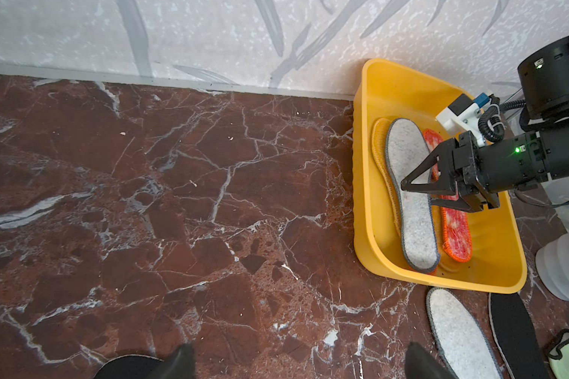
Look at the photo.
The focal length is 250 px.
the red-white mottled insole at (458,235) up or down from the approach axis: down
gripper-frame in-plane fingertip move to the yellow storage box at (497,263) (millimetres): right by 295, down by 147
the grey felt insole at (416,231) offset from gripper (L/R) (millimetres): right by 170
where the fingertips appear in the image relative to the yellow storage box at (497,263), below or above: below
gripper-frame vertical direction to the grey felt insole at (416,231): down
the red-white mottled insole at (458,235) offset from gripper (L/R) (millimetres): right by 248
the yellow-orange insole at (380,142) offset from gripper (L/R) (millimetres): right by 131
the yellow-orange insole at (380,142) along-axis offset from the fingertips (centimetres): 36.4
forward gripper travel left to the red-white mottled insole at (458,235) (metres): 0.280
